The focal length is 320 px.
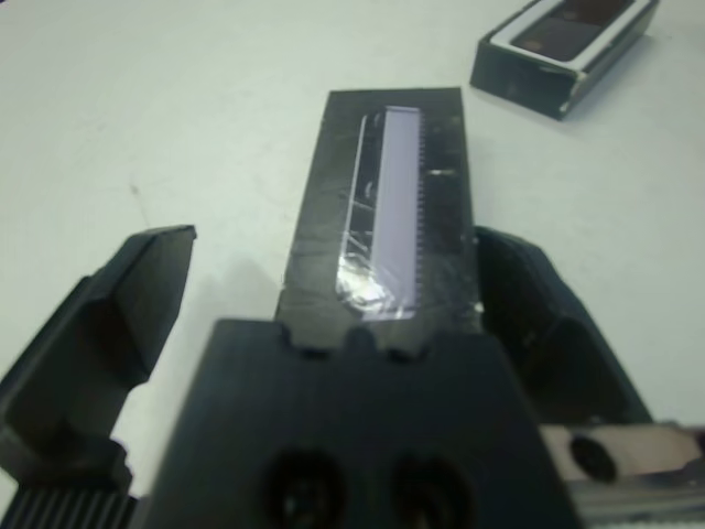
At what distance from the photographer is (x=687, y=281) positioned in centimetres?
10.4

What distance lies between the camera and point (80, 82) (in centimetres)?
24.6

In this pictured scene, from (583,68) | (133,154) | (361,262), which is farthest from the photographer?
(133,154)

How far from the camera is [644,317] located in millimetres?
100

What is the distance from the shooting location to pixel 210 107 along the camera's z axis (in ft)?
0.68

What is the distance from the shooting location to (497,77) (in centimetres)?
16.2

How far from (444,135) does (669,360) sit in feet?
0.32

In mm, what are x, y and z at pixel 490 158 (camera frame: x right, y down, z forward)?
(72, -49, 148)

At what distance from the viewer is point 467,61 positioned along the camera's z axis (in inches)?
7.54

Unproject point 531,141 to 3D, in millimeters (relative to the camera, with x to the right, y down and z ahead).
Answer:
(91, -57, 149)

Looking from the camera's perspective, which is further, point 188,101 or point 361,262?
point 188,101

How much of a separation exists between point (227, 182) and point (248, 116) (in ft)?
0.18

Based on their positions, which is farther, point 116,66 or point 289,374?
point 116,66

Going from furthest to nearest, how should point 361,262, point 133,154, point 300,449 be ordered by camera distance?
point 133,154, point 361,262, point 300,449

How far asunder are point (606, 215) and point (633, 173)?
0.095 feet

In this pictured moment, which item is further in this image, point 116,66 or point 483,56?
point 116,66

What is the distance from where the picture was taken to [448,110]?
0.392 feet

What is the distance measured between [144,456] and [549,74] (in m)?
0.22

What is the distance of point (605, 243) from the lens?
0.12 metres

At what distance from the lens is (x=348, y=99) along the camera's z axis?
5.12 inches

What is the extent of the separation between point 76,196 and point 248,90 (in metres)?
0.12

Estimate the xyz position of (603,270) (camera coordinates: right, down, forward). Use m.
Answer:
(0.092, 0.002, 0.110)

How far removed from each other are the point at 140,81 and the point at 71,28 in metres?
0.16
